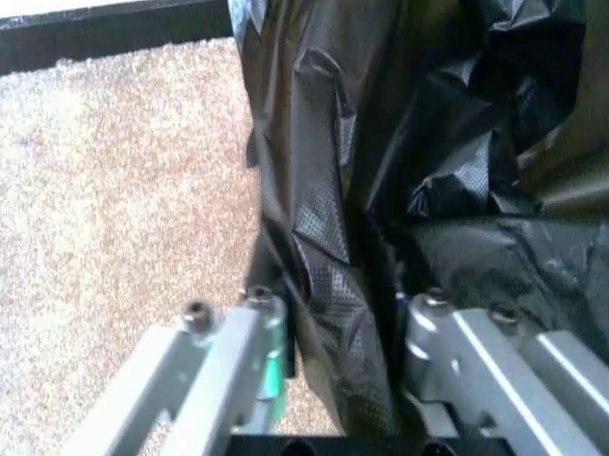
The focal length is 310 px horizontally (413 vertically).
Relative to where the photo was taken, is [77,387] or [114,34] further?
[114,34]

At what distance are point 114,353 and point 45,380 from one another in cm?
6.1

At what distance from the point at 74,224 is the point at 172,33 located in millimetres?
209

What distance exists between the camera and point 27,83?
364 millimetres

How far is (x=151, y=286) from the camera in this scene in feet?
1.069

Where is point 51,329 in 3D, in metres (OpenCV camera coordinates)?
(-0.249, 0.075, 0.301)

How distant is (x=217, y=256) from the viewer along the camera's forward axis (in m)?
0.344

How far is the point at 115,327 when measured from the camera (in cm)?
31.0

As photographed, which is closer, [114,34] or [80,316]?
[80,316]

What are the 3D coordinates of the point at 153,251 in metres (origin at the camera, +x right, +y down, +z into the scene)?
(-0.164, 0.019, 0.335)

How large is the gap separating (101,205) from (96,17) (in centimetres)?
16.4

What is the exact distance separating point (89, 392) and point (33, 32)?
0.995ft

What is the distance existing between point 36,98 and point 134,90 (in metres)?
0.108

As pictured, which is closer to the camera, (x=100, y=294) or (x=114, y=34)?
(x=100, y=294)

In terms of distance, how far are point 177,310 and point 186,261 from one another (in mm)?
40

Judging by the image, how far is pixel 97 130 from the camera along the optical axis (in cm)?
36.2

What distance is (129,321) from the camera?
1.029 feet

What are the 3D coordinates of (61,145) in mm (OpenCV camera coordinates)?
(-278, -71, 351)

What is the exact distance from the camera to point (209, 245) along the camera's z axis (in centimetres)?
34.6

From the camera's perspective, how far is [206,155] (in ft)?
1.225

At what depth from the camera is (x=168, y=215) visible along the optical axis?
349 mm
